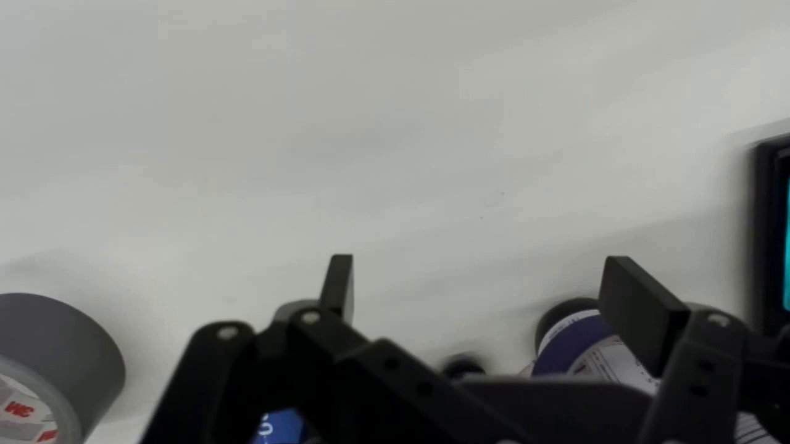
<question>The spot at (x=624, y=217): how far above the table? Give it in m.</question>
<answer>0.000 meters</answer>
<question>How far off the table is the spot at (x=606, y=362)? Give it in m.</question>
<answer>0.066 meters</answer>
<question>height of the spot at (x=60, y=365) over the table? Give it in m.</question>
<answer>0.036 meters</answer>
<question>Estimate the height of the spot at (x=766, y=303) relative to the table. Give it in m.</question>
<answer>0.020 meters</answer>
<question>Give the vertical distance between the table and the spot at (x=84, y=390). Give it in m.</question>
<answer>0.034 meters</answer>
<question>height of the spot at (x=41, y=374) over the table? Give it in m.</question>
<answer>0.045 meters</answer>
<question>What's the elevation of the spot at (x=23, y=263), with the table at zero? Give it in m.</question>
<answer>0.000 meters</answer>
